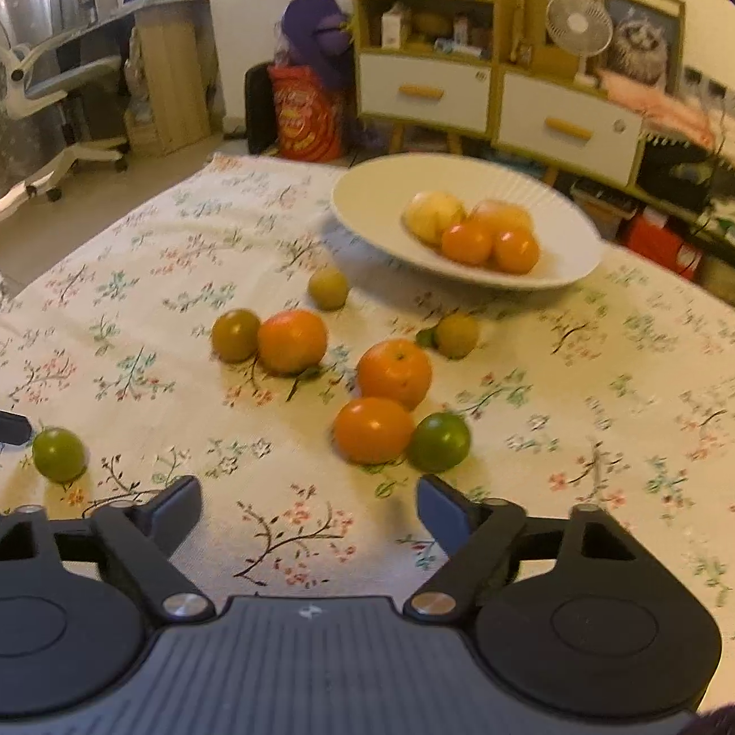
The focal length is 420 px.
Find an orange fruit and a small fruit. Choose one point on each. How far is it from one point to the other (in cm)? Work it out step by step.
Orange fruit: pixel (395, 368), depth ≈ 19.9 cm
Small fruit: pixel (291, 338), depth ≈ 21.8 cm
Difference across the image ≈ 5.3 cm
Depth difference = 21.8 − 19.9 = 1.9 cm
Total distance = √(difference across the image² + depth difference²) = √(5.3² + 1.9²) = 5.6 cm
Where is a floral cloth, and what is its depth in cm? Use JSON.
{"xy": [618, 389], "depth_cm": 20.5}
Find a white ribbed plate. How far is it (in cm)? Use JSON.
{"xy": [370, 197], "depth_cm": 31.5}
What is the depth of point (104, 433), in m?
0.22
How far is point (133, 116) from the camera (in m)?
1.46
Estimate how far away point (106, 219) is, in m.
1.18
